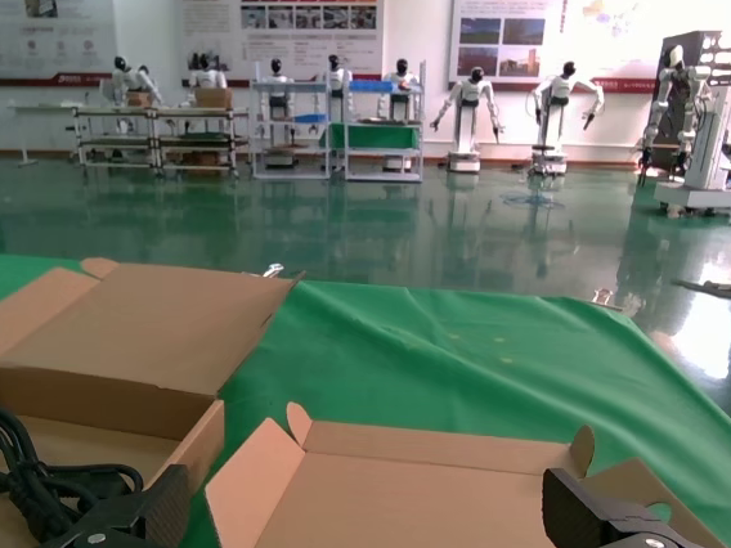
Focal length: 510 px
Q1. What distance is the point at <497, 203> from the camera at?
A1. I'd estimate 403.2 centimeters.

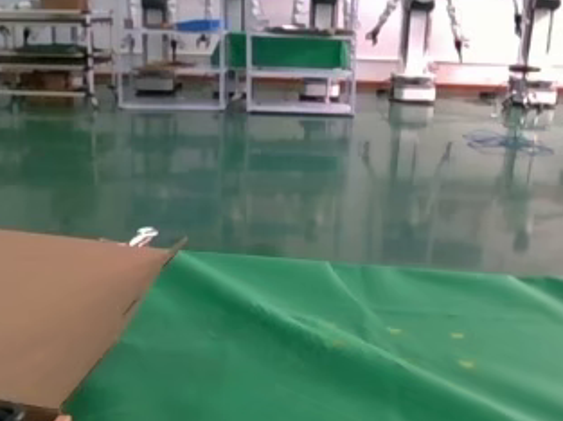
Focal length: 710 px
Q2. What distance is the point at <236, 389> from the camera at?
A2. I'd estimate 55.0 centimeters.

